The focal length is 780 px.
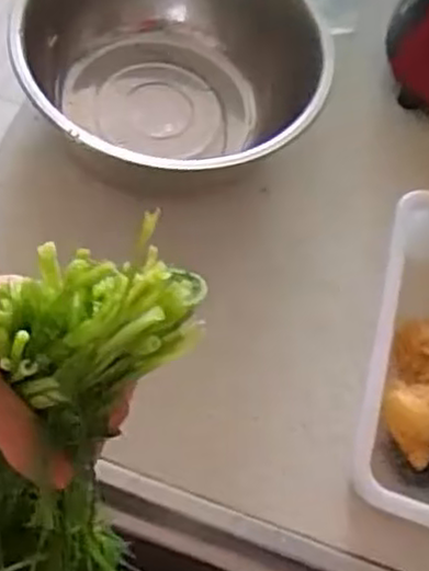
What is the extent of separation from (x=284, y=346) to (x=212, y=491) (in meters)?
0.138

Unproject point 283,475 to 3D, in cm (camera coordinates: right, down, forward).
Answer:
(4.9, 14.1, 60.9)

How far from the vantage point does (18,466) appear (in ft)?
1.039

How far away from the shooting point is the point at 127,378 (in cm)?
31.0

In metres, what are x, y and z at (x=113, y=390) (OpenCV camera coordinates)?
(-0.041, 0.042, 0.312)

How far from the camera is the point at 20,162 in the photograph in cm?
68.5

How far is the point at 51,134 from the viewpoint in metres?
0.670

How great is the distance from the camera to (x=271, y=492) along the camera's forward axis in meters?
0.599

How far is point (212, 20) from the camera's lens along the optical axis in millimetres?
710

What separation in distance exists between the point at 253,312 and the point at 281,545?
0.186 m

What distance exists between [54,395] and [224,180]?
1.445 ft

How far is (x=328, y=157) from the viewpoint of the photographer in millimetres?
728

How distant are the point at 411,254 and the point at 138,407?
0.277 metres

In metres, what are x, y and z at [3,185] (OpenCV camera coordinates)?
(-0.195, -0.093, 0.696)

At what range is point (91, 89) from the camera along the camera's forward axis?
771 millimetres

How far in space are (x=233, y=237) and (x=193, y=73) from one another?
17.7cm

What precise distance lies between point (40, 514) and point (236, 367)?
1.106 feet

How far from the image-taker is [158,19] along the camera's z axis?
2.336 ft
